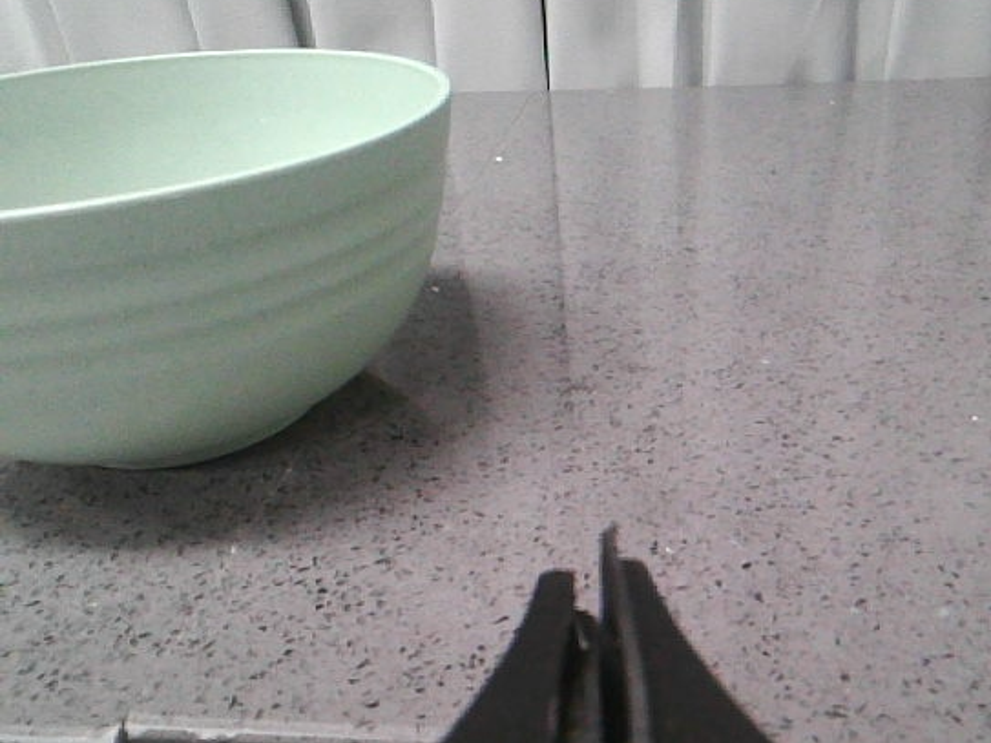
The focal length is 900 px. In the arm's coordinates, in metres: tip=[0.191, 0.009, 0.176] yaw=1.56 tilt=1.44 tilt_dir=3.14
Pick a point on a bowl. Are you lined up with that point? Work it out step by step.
Bowl: pixel (199, 245)
Where the gripper would land if lowered vertically: below the image
Offset right in the image ≈ -0.086 m
Offset up in the image ≈ 0.103 m
Image right, in the arm's axes = (cos(yaw), sin(yaw)) = (cos(1.56), sin(1.56)) = (0.011, 1.000)
Image up, in the arm's axes = (-sin(yaw), cos(yaw)) = (-1.000, 0.011)
Move = offset right · image right + offset up · image up = -0.086 · (0.011, 1.000) + 0.103 · (-1.000, 0.011) = (-0.104, -0.085) m
Target = tip + move = (0.191, 0.009) + (-0.104, -0.085) = (0.087, -0.076) m
Distance to move = √((-0.104)² + (-0.085)²) = 0.134 m
Lined up (within 0.02 m)? 0.134 ≥ 0.02, so no
